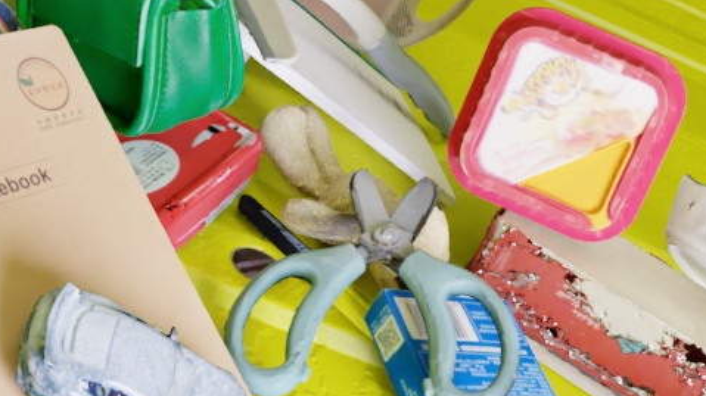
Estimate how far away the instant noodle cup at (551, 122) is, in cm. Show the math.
Edge pixels: (471, 83), (661, 166)
Real size across the line of sight ≈ 12.3 cm
Apparent size = √((661 - 471)² + (166 - 83)²) = 207 px
Focal length ≈ 1350 px
Distance from the camera = focal length × real size / apparent size = 1350 × 12.3 / 207 = 80.2 cm
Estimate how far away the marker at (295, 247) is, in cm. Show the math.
Edge pixels: (240, 195), (361, 308)
Real size across the line of sight ≈ 9.2 cm
Apparent size = √((361 - 240)² + (308 - 195)²) = 166 px
Distance from the camera = focal length × real size / apparent size = 1350 × 9.2 / 166 = 74.8 cm
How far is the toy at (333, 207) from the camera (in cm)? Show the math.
Edge pixels: (259, 134), (450, 253)
Real size across the line of sight ≈ 13.1 cm
Apparent size = √((450 - 259)² + (253 - 134)²) = 225 px
Distance from the camera = focal length × real size / apparent size = 1350 × 13.1 / 225 = 78.6 cm
